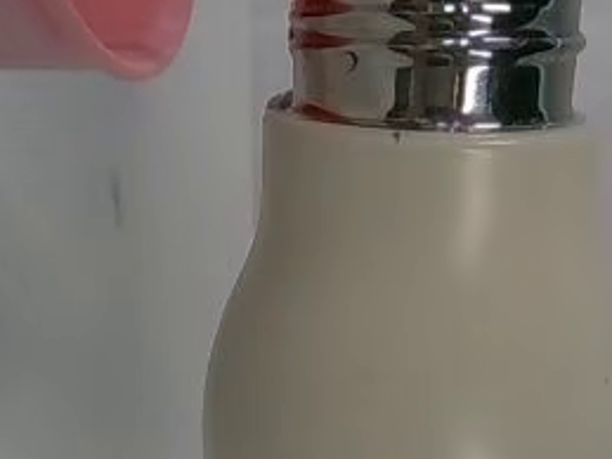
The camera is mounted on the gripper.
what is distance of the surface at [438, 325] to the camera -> Estimated at 12.1 centimeters.
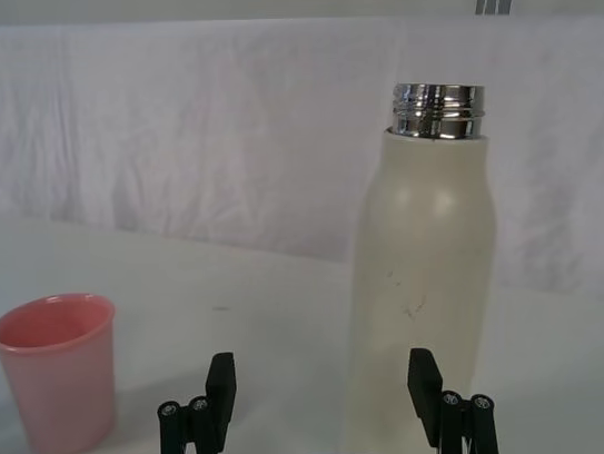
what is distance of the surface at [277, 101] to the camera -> Estimated at 60.0 centimeters.
